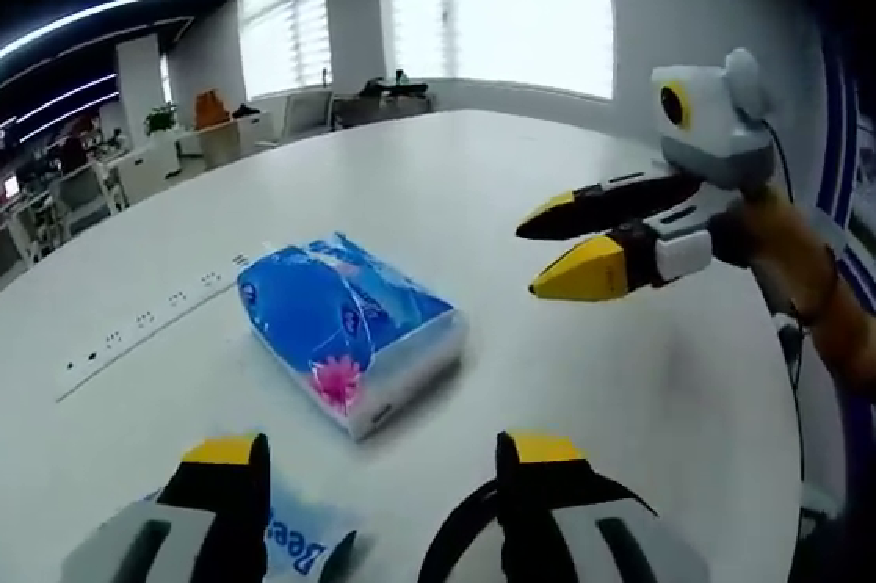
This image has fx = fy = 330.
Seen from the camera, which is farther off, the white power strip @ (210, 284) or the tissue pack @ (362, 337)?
The white power strip
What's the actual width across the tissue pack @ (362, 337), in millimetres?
Roughly 90 mm
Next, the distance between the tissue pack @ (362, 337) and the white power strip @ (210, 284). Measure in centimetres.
Roughly 22.7 cm
